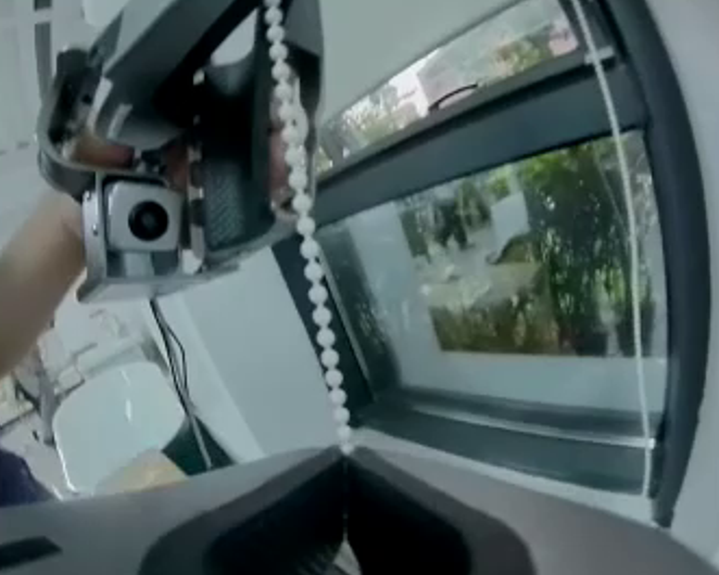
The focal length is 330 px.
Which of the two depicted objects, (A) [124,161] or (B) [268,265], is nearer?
(A) [124,161]

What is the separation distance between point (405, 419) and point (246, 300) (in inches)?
19.83

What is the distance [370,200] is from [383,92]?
31.7cm

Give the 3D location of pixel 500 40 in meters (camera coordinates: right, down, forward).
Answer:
(0.255, -0.445, 0.480)

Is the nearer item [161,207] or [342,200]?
[161,207]

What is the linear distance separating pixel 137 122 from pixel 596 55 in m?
0.406

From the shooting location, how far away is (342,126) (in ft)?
2.591

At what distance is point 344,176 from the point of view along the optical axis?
0.568 metres

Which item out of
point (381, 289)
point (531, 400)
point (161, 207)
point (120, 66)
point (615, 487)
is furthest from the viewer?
point (381, 289)

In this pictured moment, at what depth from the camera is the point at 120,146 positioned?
0.117m

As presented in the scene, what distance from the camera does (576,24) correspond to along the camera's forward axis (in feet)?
0.830

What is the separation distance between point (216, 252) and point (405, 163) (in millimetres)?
404

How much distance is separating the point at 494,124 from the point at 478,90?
0.047 m

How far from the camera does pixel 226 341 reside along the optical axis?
666 millimetres

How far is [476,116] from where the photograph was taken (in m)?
0.378

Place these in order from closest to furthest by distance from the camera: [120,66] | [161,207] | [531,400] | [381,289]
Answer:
[120,66] → [161,207] → [531,400] → [381,289]

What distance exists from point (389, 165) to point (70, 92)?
445 mm

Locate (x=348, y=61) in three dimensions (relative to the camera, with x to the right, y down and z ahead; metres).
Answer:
(-0.024, -0.528, 0.676)

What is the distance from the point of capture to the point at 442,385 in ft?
3.061

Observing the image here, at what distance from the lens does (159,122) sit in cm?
11.2

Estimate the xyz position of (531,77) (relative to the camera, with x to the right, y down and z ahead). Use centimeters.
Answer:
(19.5, -23.8, 31.0)

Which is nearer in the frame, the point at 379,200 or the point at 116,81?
the point at 116,81

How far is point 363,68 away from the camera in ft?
2.185
